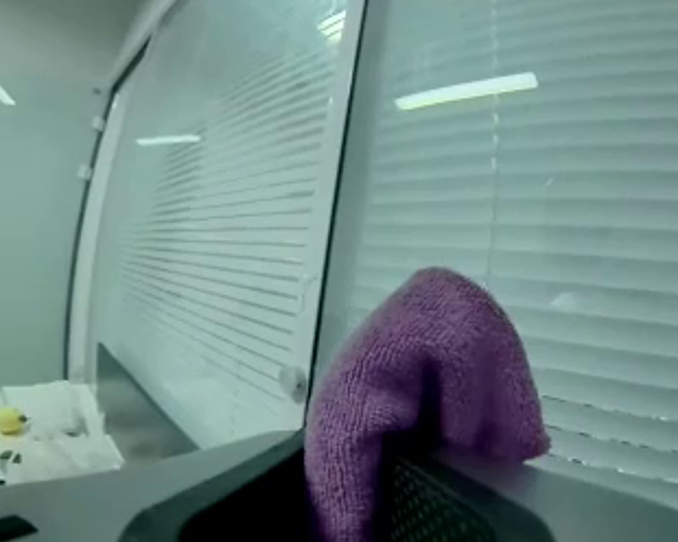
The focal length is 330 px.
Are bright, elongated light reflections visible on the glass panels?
Yes, they are visible.
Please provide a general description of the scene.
A purple, towel-like cloth is draped over the dark gripper in the foreground. Behind it are large framed glass panels, and at the lower left some crumpled white material lies near a small yellow object.
Less than 300 mm between the lens and the surface at x=480, y=178?
yes
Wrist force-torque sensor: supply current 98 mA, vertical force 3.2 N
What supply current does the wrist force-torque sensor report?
98 mA
Work out how far the surface at x=86, y=151 is from the cloth at x=405, y=429. Report lengths in millimetres. No need to be exact. Leave out the unit.
2450
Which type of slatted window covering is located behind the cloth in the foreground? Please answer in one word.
Blinds
